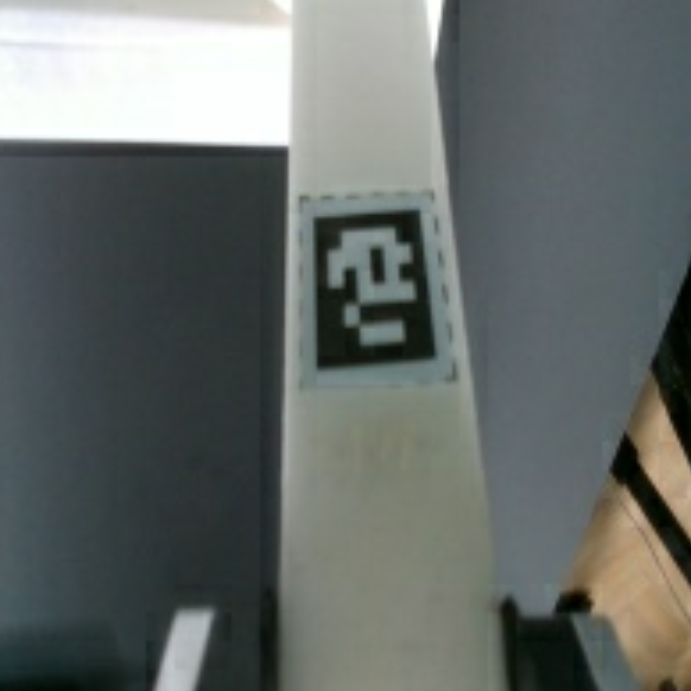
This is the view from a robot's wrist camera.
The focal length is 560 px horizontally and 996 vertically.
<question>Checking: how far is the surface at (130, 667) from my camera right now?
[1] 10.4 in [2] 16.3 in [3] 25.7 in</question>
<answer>[2]</answer>
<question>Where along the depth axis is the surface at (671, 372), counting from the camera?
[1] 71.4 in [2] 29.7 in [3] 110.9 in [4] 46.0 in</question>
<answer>[2]</answer>
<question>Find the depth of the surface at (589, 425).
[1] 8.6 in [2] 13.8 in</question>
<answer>[2]</answer>
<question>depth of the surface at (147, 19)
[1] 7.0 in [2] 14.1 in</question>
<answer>[1]</answer>
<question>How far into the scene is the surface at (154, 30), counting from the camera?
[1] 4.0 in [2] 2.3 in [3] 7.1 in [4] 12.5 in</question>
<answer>[3]</answer>
